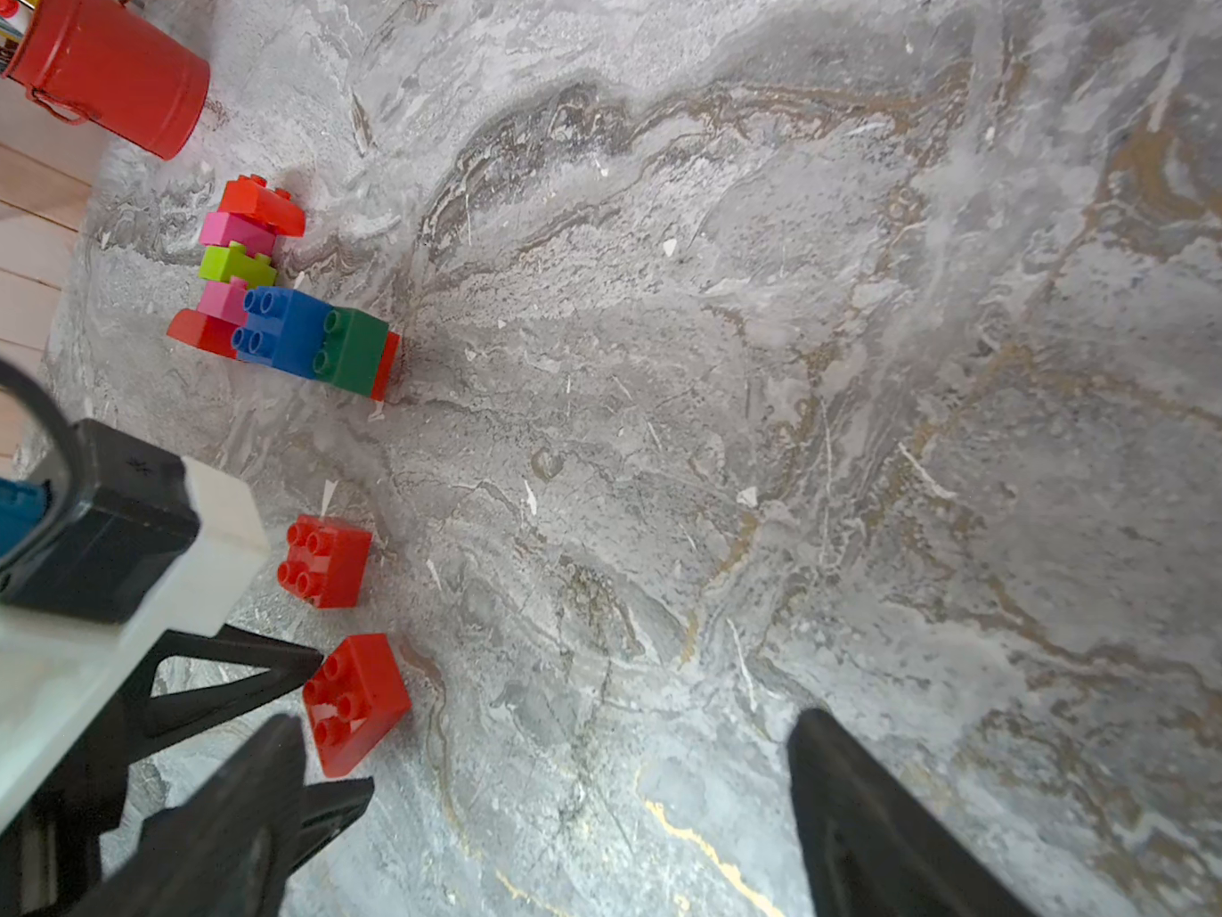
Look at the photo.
Question: Which horizontal direction must the blue brick seen at (279,338) itself travel to be centred in the picture?
A: right B: left
Answer: A

Question: Is the blue brick seen at (279,338) wider than what fits between fingers that open to 6 centimeters?
A: No B: Yes
Answer: A

Question: Could you work out how the blue brick seen at (279,338) must move to reach the dark green brick seen at (356,334), in terms of the camera's left/right, up/down and forward/back?
A: right 2.9 centimeters / up 0.2 centimeters / forward 0.9 centimeters B: left 2.9 centimeters / up 0.2 centimeters / forward 0.9 centimeters
Answer: A

